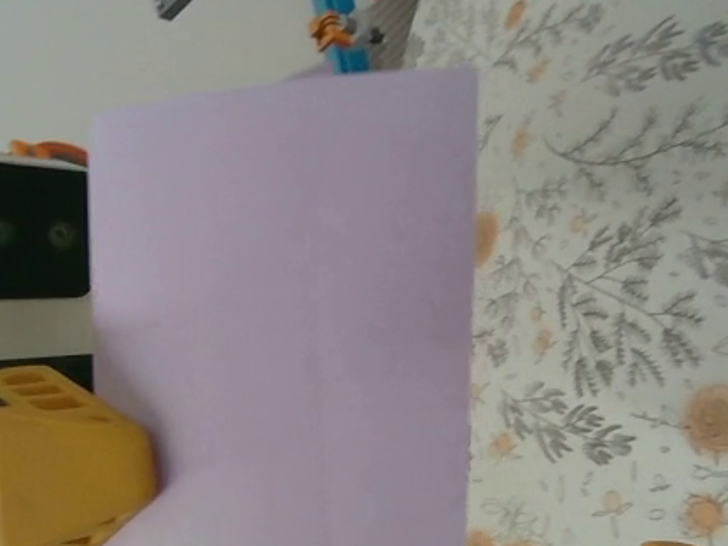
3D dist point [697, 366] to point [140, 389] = 0.232 m
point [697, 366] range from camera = 0.286 m
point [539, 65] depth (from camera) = 0.453 m
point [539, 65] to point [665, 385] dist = 0.240 m
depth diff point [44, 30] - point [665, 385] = 0.338 m
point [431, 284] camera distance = 0.127 m
